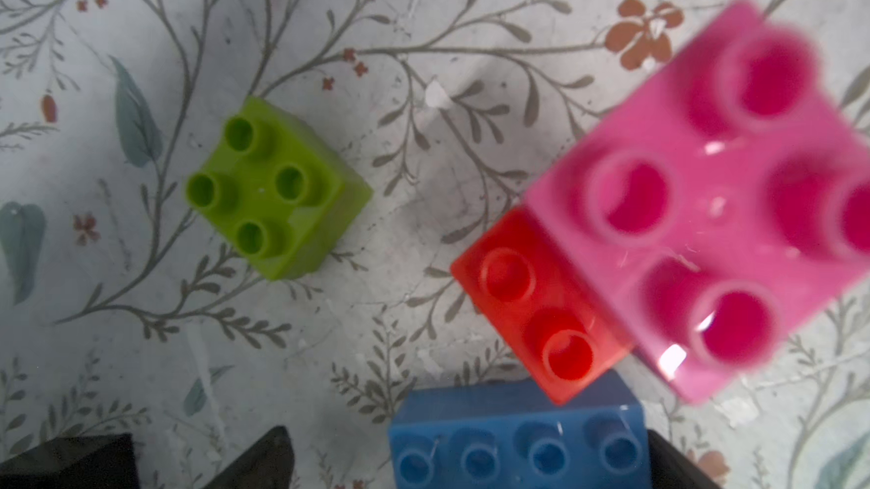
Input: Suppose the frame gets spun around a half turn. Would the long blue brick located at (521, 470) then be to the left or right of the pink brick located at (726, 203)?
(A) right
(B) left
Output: A
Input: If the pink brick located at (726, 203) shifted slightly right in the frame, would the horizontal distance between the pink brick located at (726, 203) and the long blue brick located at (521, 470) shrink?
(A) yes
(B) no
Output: B
